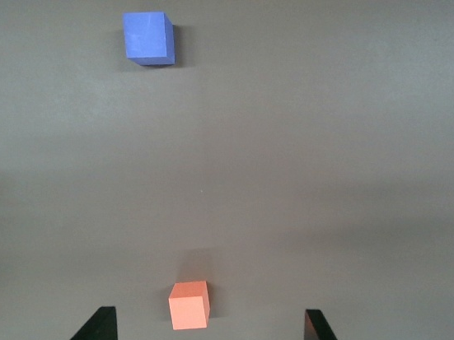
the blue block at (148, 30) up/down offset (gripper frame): up: 26.7cm
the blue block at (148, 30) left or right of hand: left
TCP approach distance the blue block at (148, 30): 32.7cm
